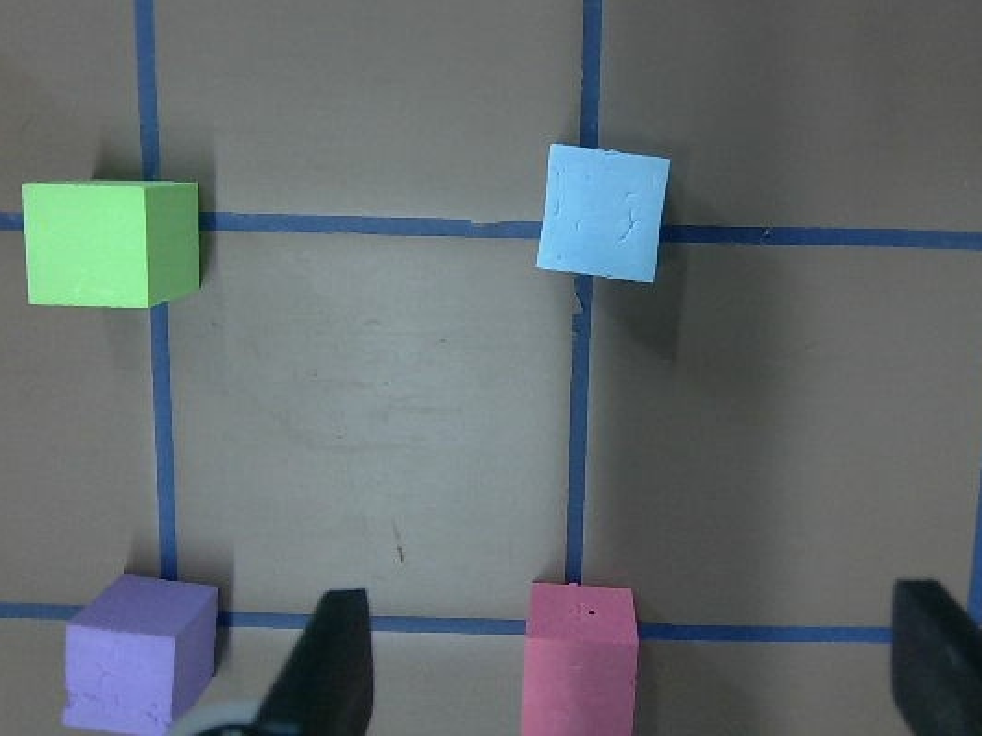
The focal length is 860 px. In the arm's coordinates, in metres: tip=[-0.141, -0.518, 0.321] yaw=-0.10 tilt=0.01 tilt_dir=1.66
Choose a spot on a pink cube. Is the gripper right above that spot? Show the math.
Pink cube: pixel (580, 633)
Going straight down, the gripper lands at: (586, 337)
Offset right in the image ≈ -0.007 m
Offset up in the image ≈ -0.152 m
Image right, in the arm's axes = (cos(yaw), sin(yaw)) = (cos(-0.10), sin(-0.10)) = (0.995, -0.100)
Image up, in the arm's axes = (-sin(yaw), cos(yaw)) = (0.100, 0.995)
Move = offset right * image right + offset up * image up = -0.007 * (0.995, -0.100) + (-0.152) * (0.100, 0.995) = (-0.022, -0.151) m
Target = tip + move = (-0.141, -0.518) + (-0.022, -0.151) = (-0.163, -0.669) m
Distance to move = sqrt((-0.022)^2 + (-0.151)^2) = 0.153 m
Lined up (within 0.02 m)? 0.153 >= 0.02, so no
